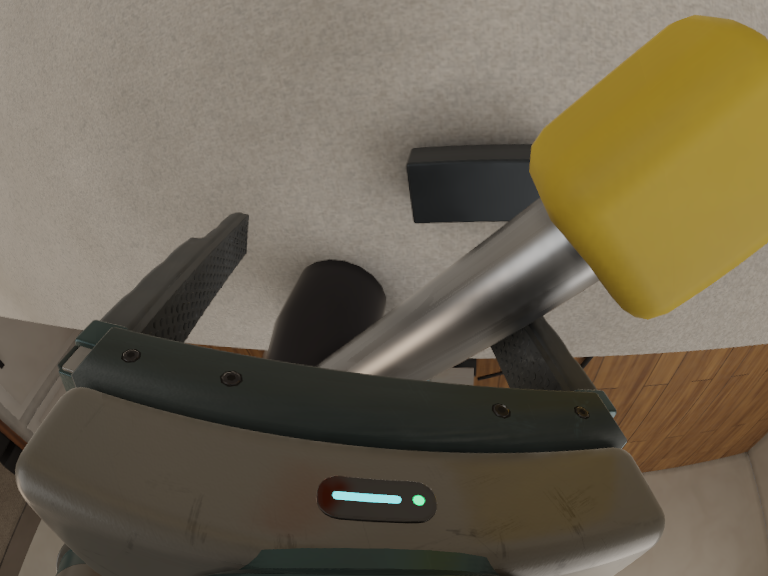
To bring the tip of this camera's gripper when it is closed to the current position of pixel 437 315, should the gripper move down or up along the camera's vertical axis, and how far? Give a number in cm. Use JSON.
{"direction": "down", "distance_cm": 3.1}

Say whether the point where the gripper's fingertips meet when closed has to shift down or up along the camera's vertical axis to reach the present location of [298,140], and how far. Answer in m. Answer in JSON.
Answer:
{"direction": "up", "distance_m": 0.078}

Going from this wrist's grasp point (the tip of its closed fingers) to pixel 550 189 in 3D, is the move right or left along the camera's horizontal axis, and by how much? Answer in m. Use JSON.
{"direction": "right", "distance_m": 0.057}

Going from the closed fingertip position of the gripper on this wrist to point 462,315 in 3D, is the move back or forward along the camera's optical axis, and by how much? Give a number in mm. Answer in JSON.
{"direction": "back", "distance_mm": 80}

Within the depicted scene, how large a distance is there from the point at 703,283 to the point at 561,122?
66mm

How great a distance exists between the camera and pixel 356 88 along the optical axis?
199 mm

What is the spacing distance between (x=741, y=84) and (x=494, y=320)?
10.6 centimetres

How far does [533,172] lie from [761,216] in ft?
0.242

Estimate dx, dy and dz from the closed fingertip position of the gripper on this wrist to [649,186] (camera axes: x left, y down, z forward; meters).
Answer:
(-0.077, -0.004, -0.137)

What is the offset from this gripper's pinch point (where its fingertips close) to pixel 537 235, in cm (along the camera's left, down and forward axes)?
(-6.2, 0.4, -9.9)

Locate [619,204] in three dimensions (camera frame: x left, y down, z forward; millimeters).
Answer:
(-57, -20, 75)

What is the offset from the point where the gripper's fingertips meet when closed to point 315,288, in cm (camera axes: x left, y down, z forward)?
(3.6, 2.1, 5.6)

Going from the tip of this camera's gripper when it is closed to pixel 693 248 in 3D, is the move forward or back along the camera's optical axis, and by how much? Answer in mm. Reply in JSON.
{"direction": "back", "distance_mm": 131}

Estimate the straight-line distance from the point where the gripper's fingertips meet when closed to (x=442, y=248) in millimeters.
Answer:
82

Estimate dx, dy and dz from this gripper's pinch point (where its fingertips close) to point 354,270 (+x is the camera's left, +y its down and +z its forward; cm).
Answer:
(0.9, 0.7, 7.7)

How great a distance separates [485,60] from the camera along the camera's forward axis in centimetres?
17.5

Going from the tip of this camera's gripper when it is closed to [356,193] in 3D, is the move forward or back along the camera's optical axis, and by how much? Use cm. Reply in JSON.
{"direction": "forward", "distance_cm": 4.1}

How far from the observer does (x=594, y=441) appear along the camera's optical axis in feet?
0.233

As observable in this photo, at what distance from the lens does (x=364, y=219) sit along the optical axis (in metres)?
0.260

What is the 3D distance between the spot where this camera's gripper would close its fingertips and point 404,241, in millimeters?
68
